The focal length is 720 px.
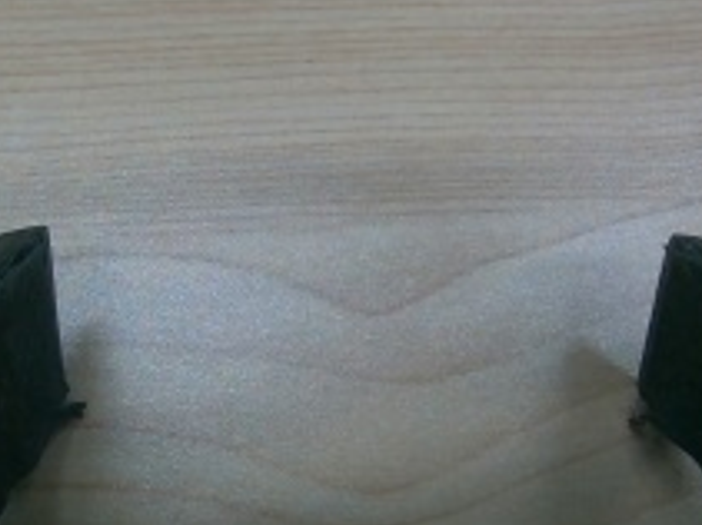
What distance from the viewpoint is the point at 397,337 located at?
0.371 ft

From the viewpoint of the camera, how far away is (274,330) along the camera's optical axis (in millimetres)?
112

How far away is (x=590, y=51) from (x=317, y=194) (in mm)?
58

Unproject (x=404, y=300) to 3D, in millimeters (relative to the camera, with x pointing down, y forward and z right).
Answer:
(6, 116, 8)

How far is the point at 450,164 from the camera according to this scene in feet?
0.416

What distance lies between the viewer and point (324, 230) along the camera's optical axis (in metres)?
0.120

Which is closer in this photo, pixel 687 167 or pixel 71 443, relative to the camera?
pixel 71 443

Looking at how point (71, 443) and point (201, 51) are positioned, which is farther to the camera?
point (201, 51)

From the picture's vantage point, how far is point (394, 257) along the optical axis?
11.9cm

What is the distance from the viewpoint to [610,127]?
0.427 feet

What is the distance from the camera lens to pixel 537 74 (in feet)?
0.437

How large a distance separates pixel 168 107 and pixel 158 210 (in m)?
0.021

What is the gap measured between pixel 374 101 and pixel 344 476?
2.55 inches

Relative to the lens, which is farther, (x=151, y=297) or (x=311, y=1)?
(x=311, y=1)

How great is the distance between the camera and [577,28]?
5.44 inches

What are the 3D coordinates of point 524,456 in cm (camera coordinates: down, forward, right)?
(2.8, 10.9, 2.5)

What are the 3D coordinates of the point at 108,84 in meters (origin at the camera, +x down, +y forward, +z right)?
(-0.033, 0.128, -0.044)

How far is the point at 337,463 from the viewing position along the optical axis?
105 millimetres

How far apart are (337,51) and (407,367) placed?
61 millimetres

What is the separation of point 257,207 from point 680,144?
74mm

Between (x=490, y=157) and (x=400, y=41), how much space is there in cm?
2.9
